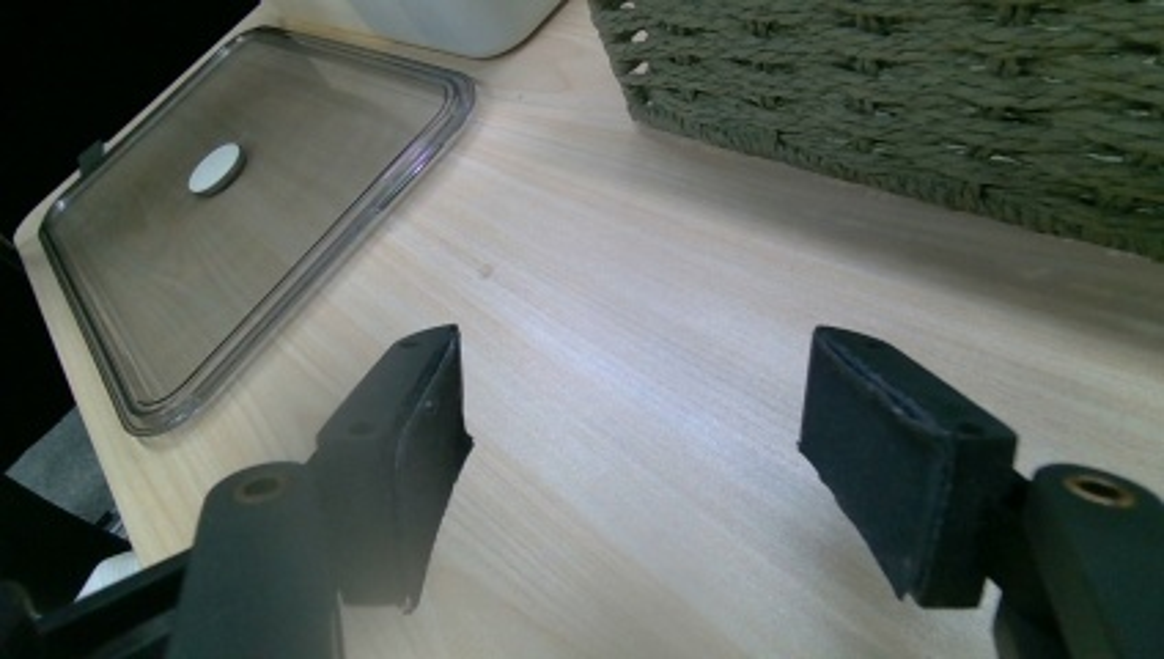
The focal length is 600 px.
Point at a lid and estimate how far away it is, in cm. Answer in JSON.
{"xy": [259, 171], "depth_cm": 31.5}
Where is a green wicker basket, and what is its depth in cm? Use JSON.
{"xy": [981, 105], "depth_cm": 12.7}
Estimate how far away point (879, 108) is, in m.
0.145
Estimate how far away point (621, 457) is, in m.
0.155
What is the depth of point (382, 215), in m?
0.252
